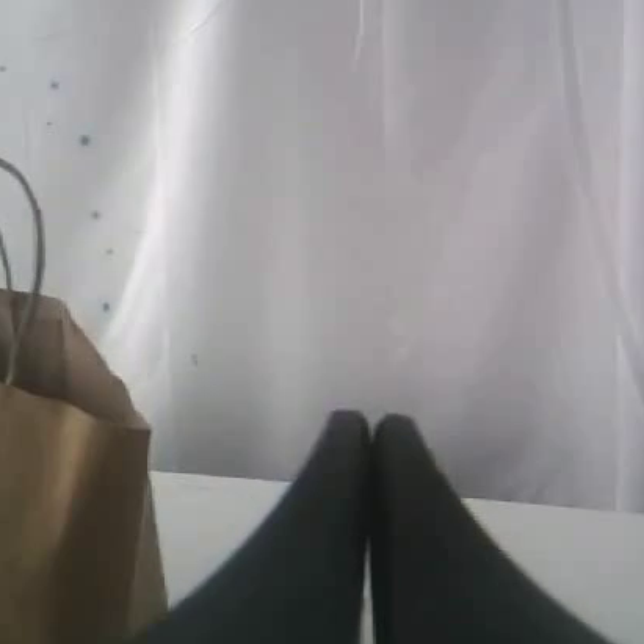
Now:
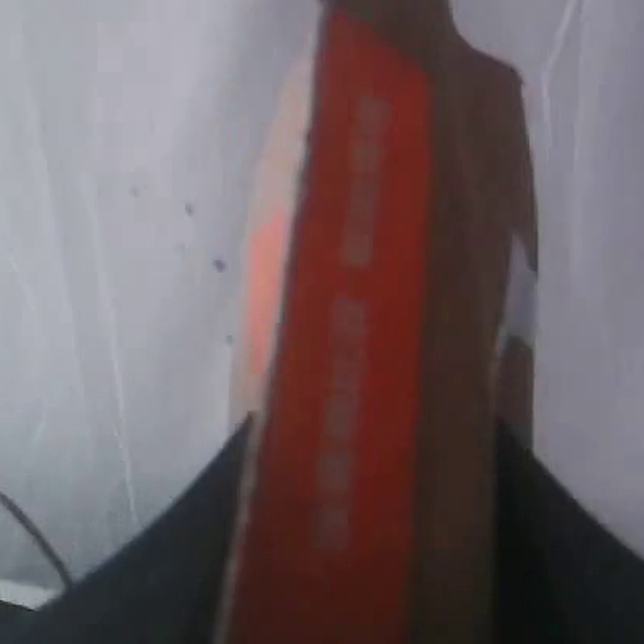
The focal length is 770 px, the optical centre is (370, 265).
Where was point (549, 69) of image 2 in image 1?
out of view
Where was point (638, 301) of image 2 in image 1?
[444, 154]
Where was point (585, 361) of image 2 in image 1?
[407, 208]
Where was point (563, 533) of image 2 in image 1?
on the gripper
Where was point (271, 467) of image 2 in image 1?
moved
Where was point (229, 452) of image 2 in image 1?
on the gripper
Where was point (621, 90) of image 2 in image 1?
out of view
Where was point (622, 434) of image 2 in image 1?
[438, 269]
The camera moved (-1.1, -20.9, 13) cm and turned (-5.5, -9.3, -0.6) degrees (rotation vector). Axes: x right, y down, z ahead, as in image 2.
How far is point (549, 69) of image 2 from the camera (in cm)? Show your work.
Same point in image 1: out of view, so can't triangulate
Estimated depth ~ 55.8 cm
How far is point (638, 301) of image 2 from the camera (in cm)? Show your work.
Same point in image 1: (444, 154)
Lens distortion: small
Corrected for the turn = (444, 154) rotated by (5.5, 9.3, 0.6) degrees = (578, 74)
Disparity in y = 74 - 301 = -227 px
Pixels from centre = 74 - 265 = -191 px
Depth = (focal length * move down - pixels from centre * move ahead) / disparity = (770 * (-20.9) - (-191) * 13) / (-227) = (-16093 - (-2483)) / (-227) = -13610 / (-227) = 60.0 cm
